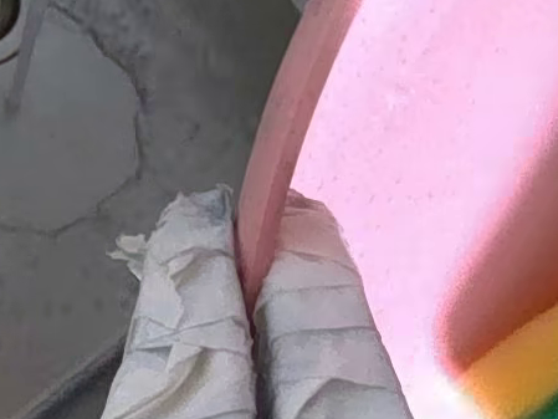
- From this vantage point, how far off is point (481, 326) in cm?
- 19.0 centimetres.
- depth of point (46, 183)
Give it in cm.
- 55.7 centimetres.
- depth of point (513, 52)
Give it in cm.
- 16.7 centimetres.
- If I'm looking through this camera, how far away is point (419, 328) in cm?
- 17.9 centimetres.
